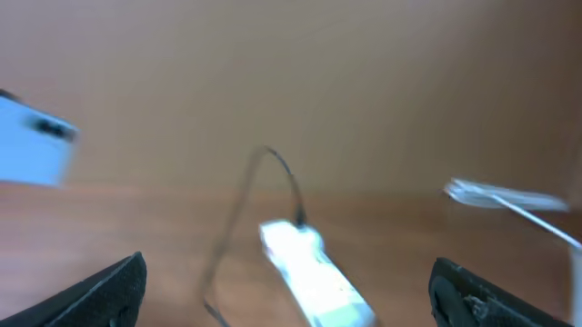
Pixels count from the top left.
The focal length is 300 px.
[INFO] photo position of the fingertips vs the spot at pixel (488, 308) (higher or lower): higher
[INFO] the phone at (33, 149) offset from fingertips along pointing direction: 18.1 centimetres
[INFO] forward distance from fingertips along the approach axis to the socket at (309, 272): 20.8 centimetres
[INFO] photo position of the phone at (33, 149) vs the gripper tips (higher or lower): higher
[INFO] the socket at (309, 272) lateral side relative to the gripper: right
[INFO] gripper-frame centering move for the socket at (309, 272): right 2.6 centimetres, down 20.8 centimetres
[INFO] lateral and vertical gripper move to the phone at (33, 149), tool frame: left 24.1 centimetres, down 3.1 centimetres
